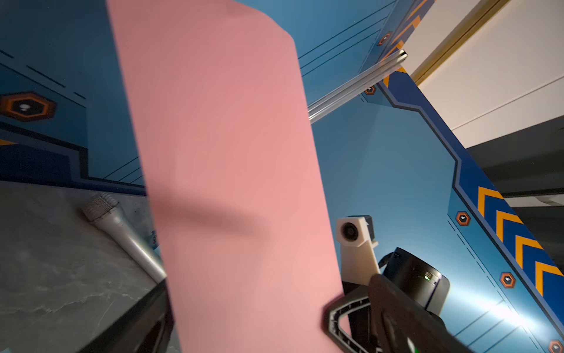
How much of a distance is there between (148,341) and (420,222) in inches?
29.75

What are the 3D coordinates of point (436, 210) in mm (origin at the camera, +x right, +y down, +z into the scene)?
(514, 112, 631)

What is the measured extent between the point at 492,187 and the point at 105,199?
103.2cm

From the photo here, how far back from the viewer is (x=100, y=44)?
0.690 ft

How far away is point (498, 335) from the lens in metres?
0.561

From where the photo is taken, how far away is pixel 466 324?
22.51 inches

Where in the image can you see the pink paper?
[232, 183]

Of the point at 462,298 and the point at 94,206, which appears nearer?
the point at 94,206

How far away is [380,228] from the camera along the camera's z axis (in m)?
0.632

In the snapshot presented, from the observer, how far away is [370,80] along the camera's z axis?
70.1 cm

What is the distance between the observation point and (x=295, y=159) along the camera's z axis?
146mm

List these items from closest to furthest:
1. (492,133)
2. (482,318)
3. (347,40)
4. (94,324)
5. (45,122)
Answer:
(45,122)
(94,324)
(347,40)
(482,318)
(492,133)

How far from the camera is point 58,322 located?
9.42 inches

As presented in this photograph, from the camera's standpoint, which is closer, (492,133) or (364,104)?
(364,104)

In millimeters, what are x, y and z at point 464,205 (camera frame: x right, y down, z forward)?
(602, 97, 628)

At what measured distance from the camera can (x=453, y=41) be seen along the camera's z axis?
4.993 ft

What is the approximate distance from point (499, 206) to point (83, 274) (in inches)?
41.11
